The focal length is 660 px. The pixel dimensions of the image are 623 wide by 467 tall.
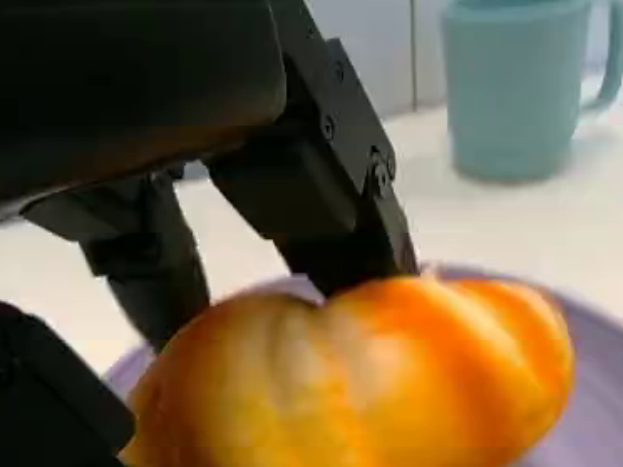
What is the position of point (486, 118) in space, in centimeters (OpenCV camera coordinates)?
(9.8, -6.4, 37.9)

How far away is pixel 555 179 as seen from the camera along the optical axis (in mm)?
396

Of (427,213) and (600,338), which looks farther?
(427,213)

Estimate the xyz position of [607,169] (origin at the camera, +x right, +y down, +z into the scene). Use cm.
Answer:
(17.5, -3.7, 39.9)

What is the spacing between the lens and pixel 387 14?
47.2 centimetres

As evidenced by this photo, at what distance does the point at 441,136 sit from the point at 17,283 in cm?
29.6

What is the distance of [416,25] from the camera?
48.2 cm

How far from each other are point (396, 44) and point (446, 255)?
0.206m

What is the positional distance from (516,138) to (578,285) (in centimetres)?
11.2

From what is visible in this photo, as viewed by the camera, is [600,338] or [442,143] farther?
[442,143]

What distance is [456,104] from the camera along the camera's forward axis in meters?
0.391

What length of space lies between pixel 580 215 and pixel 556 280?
0.067 m

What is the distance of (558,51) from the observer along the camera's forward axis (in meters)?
0.347

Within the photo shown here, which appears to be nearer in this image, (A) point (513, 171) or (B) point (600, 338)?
(B) point (600, 338)

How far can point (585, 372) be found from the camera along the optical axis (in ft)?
0.740

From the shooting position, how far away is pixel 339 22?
18.28 inches

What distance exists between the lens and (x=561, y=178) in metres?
0.397

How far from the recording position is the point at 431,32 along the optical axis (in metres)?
0.489

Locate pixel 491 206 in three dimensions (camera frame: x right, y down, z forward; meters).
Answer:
(0.101, -0.015, 0.378)

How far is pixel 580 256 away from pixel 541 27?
4.57 inches

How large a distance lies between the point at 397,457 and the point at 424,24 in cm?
41.6
